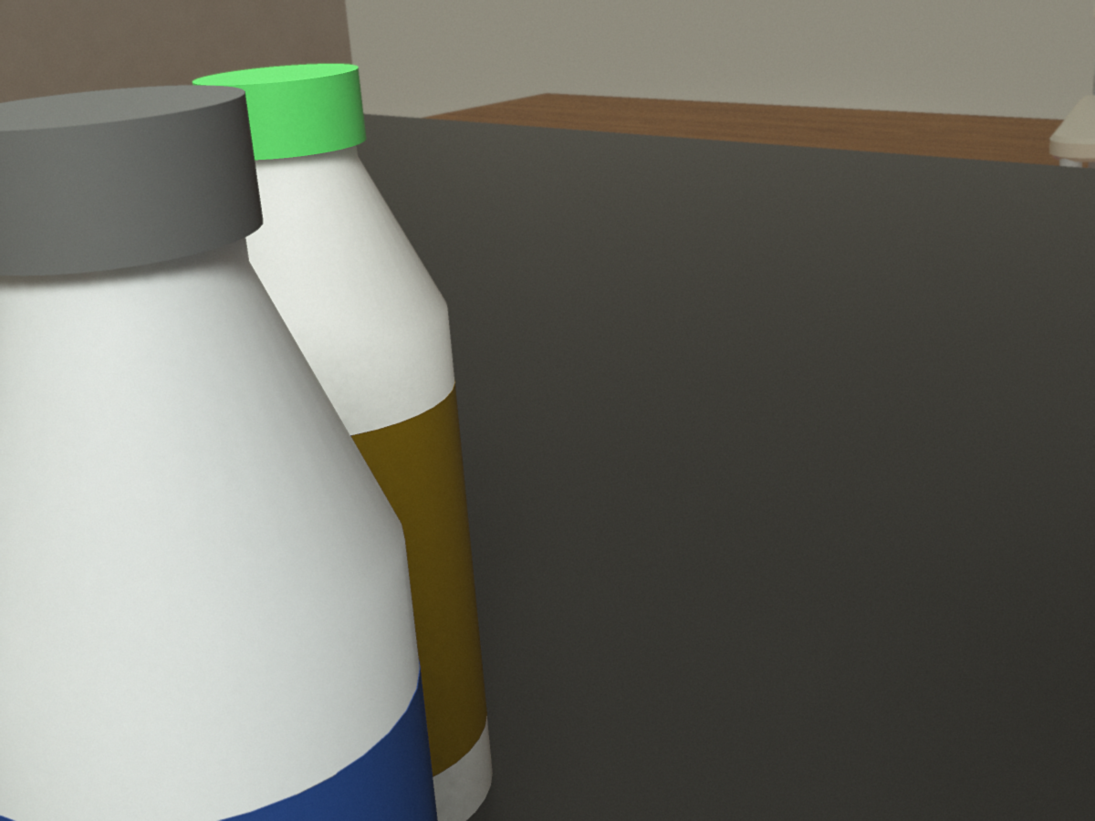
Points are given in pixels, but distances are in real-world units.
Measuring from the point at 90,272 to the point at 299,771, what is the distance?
2.06 inches

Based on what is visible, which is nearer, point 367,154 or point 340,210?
point 340,210

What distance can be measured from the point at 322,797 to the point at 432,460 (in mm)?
126

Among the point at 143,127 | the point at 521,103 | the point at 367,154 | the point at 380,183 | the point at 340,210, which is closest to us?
the point at 143,127

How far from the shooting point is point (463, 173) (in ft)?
3.338

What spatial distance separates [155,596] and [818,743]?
210mm

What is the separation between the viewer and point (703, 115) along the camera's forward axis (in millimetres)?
5307

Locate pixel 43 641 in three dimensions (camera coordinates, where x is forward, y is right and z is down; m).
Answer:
(0.127, -0.047, 0.021)

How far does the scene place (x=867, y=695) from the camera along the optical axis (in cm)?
32.3

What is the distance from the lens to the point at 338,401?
246mm

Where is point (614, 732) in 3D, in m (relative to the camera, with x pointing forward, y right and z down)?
(0.315, 0.015, 0.074)

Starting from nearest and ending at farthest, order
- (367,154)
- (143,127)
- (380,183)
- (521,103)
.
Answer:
(143,127), (380,183), (367,154), (521,103)

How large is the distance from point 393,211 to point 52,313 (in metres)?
0.787

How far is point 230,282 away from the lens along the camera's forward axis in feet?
0.444

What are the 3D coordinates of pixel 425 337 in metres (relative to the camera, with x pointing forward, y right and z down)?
(0.255, -0.023, -0.013)

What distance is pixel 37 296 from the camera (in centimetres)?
12.8

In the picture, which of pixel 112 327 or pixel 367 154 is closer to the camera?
pixel 112 327

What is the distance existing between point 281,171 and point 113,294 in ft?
0.399

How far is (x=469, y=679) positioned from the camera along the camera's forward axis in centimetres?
28.3

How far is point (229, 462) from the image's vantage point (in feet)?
0.430

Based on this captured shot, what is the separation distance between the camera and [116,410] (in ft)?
0.418

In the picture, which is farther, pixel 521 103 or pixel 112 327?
pixel 521 103

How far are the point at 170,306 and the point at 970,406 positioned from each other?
41.1 cm
